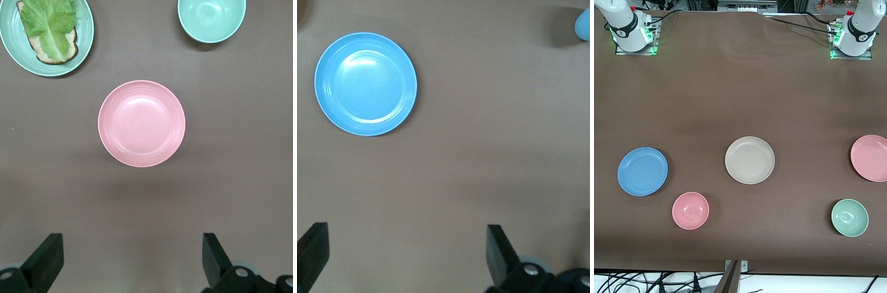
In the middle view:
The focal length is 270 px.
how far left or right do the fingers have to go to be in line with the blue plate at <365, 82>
10.9 centimetres left
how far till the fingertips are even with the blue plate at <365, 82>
39.1 centimetres
